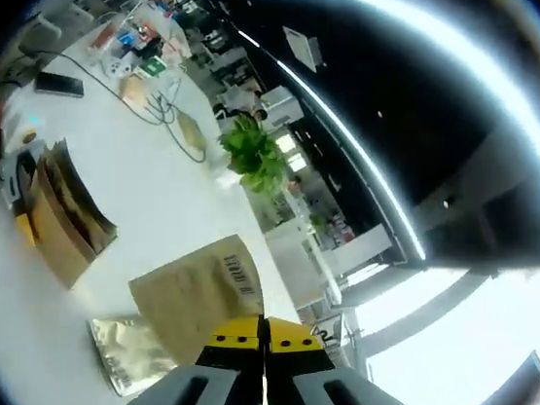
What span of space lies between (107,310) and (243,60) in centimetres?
666.3

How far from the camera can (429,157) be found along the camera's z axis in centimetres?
205.3

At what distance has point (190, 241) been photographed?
0.518m

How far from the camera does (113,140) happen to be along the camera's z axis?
39.1cm

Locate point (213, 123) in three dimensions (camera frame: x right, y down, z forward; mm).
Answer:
(-412, -587, 1405)

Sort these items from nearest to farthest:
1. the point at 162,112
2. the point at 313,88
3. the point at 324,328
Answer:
the point at 162,112 → the point at 324,328 → the point at 313,88

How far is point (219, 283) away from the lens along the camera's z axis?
0.115 meters

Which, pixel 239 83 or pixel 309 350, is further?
pixel 239 83

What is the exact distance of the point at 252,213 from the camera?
45.88 inches

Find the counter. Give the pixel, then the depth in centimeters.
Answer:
(136, 211), 38.5 centimeters

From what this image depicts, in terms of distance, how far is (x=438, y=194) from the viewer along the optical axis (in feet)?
7.084

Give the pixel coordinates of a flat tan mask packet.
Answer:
[198,305]

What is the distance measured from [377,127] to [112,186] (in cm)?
349.3

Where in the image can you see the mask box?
(64,222)

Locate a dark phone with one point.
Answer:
(58, 85)

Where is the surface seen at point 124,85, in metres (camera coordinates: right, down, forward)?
(-0.492, -0.410, 0.486)

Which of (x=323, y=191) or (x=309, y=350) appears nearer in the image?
(x=309, y=350)

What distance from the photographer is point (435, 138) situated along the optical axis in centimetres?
179.1

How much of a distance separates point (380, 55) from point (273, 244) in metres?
2.606

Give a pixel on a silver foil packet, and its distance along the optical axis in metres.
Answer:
(132, 353), 0.190 metres

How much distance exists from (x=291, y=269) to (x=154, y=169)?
0.877m

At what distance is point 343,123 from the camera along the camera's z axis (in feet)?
12.521

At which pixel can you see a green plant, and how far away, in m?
(255, 153), 0.801 m
